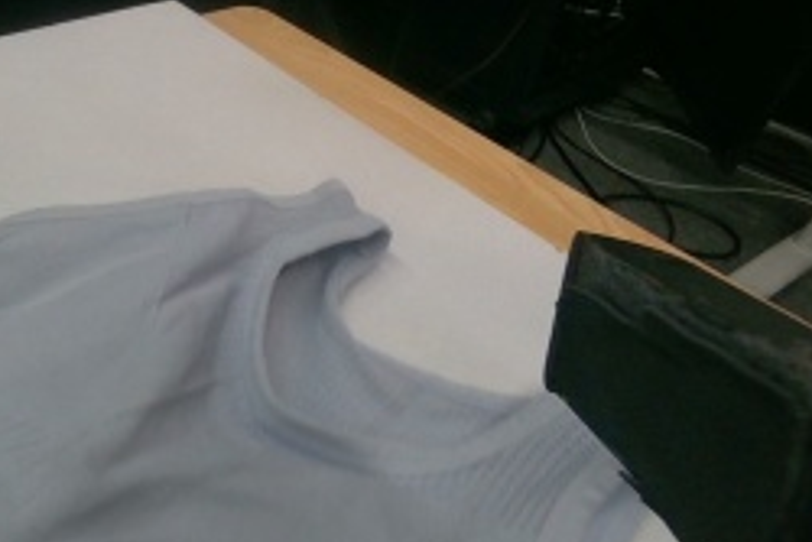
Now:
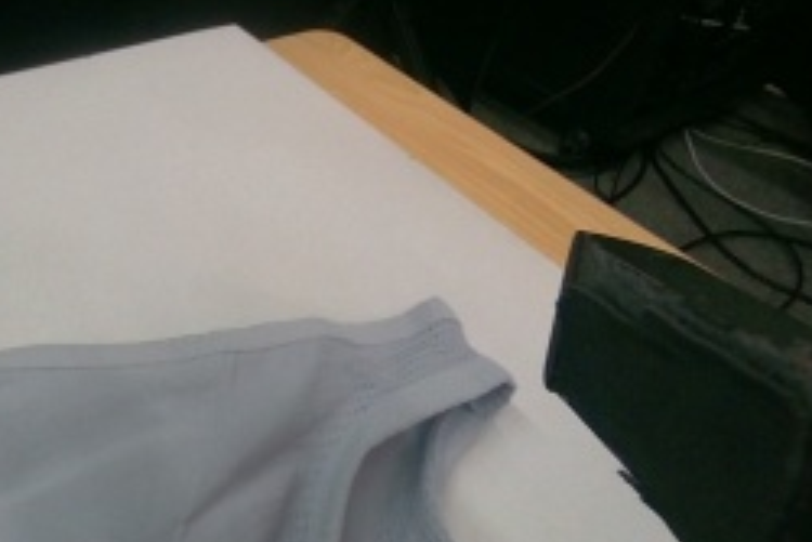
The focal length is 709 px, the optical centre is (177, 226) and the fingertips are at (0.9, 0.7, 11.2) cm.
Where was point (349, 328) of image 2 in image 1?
[270, 197]
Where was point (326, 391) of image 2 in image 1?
[253, 233]
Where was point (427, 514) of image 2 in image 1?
[329, 312]
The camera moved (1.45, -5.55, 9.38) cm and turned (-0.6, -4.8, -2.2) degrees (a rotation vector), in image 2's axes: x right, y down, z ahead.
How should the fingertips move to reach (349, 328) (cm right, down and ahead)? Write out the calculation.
Same point in image 1: (270, 197)
Lens distortion: small
Corrected for the turn = (270, 197) rotated by (0.6, 4.8, 2.2) degrees = (332, 194)
Disparity in y = 194 − 328 = -134 px
Pixels from centre = 194 − 226 = -32 px
Depth = (focal length × move down − pixels from centre × move ahead) ÷ disparity = (709 × (-5.55) − (-32) × 9.38) ÷ (-134) = (-3934.95 − (-300.16)) ÷ (-134) = -3634.79 ÷ (-134) = 27.1 cm
Right of the camera = (x − centre x) × depth ÷ focal length = (349 − 177) × 27.1 ÷ 709 = 6.6 cm
Down from the camera = (y − centre y) × depth ÷ focal length = (328 − 226) × 27.1 ÷ 709 = 3.9 cm
From the fingertips = (right, down, depth) − fingertips = (6.6, 3.9, 27.1) − (0.9, 0.7, 11.2) = (5.7, 3.2, 15.9) cm
Between the fingers? no
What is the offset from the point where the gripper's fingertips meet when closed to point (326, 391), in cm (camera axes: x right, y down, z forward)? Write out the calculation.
Same point in image 1: (253, 233)
Lens distortion: small
Corrected for the turn = (253, 233) rotated by (0.6, 4.8, 2.2) degrees = (314, 230)
Disparity in y = 230 − 391 = -161 px
Pixels from centre = 230 − 226 = 4 px
Depth = (focal length × move down − pixels from centre × move ahead) ÷ disparity = (709 × (-5.55) − 4 × 9.38) ÷ (-161) = (-3934.95 − 37.52) ÷ (-161) = -3972.47 ÷ (-161) = 24.7 cm
Right of the camera = (x − centre x) × depth ÷ focal length = (326 − 177) × 24.7 ÷ 709 = 5.2 cm
Down from the camera = (y − centre y) × depth ÷ focal length = (391 − 226) × 24.7 ÷ 709 = 5.7 cm
From the fingertips = (right, down, depth) − fingertips = (5.2, 5.7, 24.7) − (0.9, 0.7, 11.2) = (4.3, 5.0, 13.5) cm
Between the fingers? no
